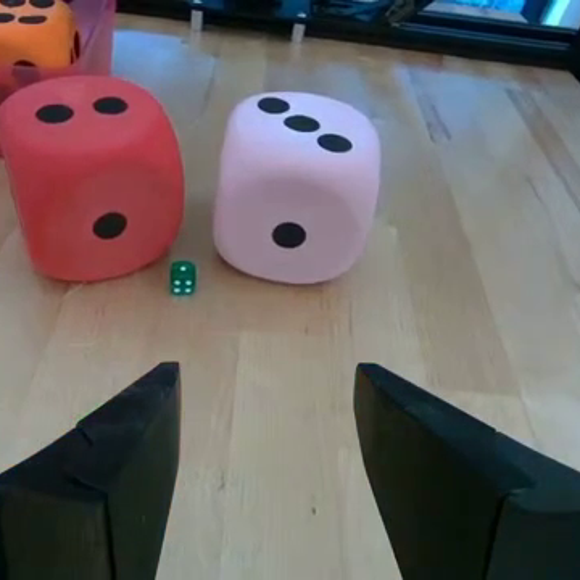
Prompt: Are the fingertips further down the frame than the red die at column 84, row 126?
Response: yes

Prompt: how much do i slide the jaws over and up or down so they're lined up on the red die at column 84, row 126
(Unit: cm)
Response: 7.3 cm left, then 4.7 cm up

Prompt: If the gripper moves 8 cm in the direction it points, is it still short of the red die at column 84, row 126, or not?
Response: yes

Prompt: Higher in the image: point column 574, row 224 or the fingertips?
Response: point column 574, row 224

